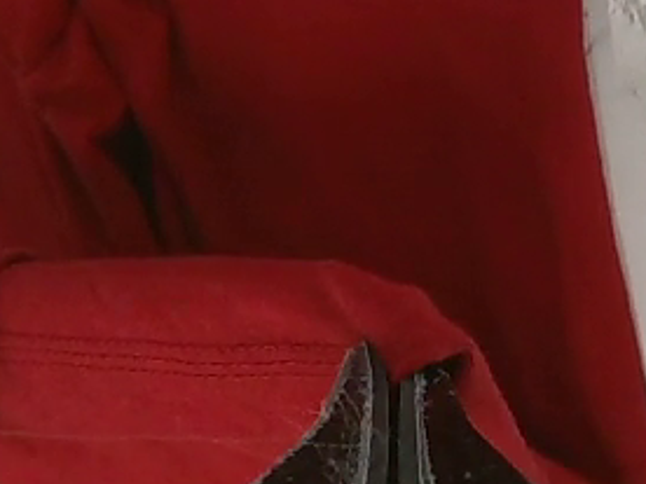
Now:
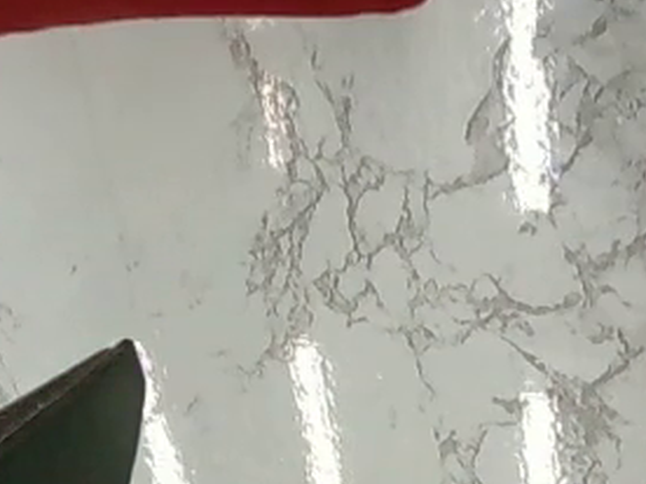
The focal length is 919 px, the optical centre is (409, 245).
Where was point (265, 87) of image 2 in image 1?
hidden
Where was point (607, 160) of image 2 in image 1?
out of view
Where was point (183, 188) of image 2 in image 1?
hidden
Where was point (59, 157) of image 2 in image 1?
hidden
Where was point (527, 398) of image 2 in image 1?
out of view
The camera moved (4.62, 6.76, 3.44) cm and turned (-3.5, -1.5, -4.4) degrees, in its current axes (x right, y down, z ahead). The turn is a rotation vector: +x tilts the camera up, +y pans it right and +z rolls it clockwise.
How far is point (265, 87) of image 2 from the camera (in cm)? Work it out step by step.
Same point in image 1: hidden, so can't triangulate
Estimated depth ≈ 23.9 cm
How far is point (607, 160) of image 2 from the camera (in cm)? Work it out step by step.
Same point in image 1: out of view, so can't triangulate
Estimated depth ≈ 20.4 cm
